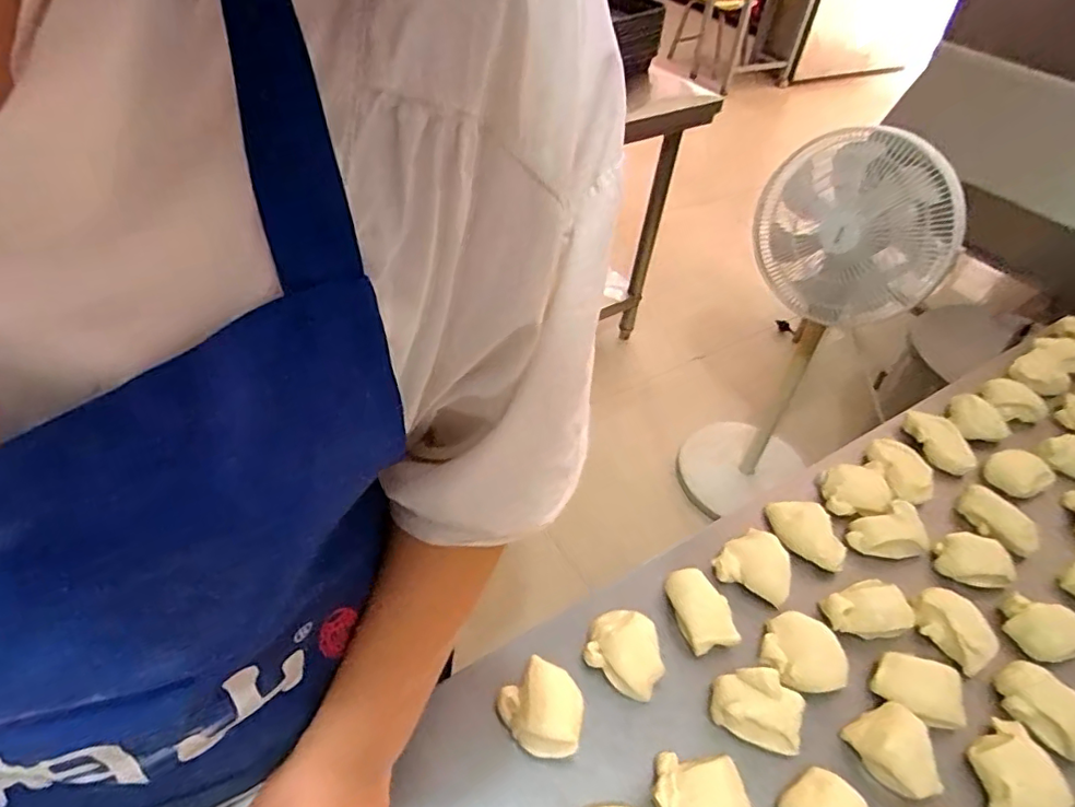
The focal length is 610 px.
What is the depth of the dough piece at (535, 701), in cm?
47.4
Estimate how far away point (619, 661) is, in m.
0.497
